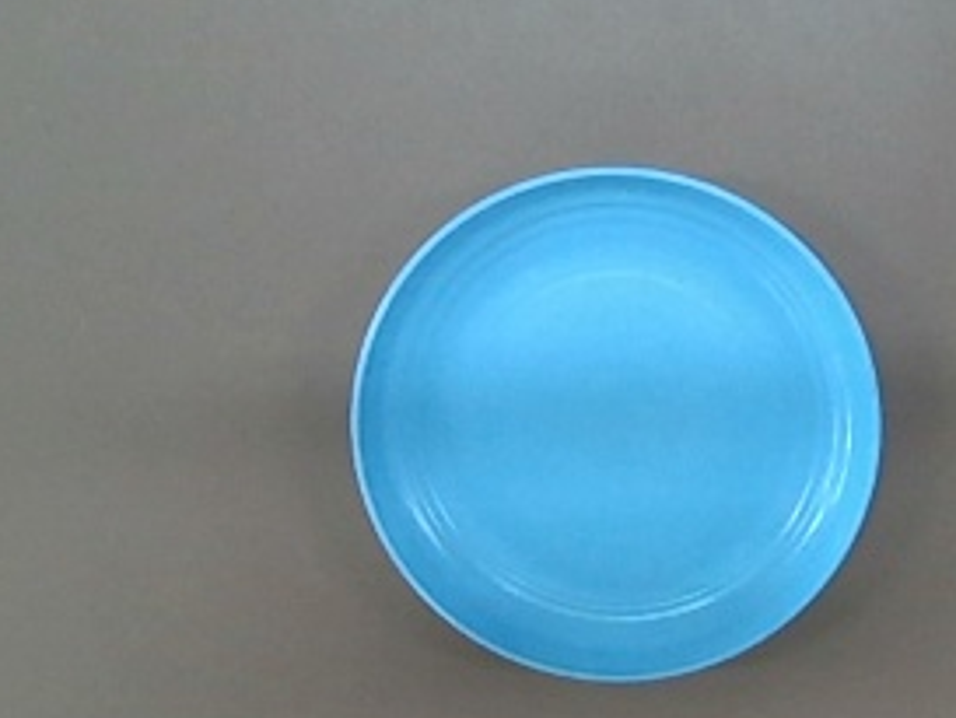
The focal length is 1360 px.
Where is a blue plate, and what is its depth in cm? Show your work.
Position in the image: (614, 380)
Endpoints: (355, 425), (877, 425)
Apparent size = 877 - 355 = 522 px
Actual size ≈ 19.4 cm
Depth = focal length × actual size / apparent size = 1360 × 19.4 / 522 = 50.5 cm
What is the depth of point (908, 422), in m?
0.53
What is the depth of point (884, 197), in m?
0.51
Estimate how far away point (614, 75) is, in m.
0.49
